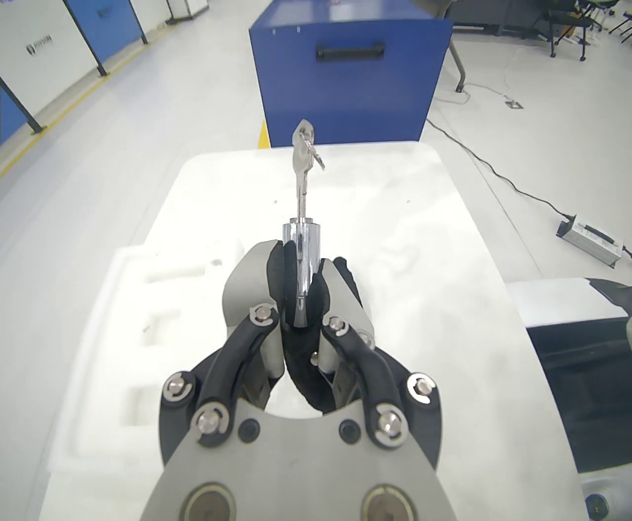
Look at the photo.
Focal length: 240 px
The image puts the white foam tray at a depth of 31.7 cm.
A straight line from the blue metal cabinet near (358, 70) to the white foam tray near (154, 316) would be 61.4 cm long.
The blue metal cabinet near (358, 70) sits 49.4 cm from the camera.
